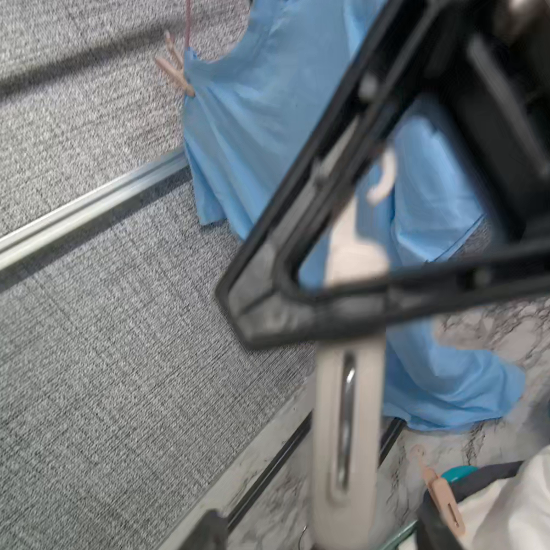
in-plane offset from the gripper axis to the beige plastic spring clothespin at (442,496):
right 11.2 cm, down 17.9 cm
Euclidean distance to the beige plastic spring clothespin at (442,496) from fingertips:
26.0 cm
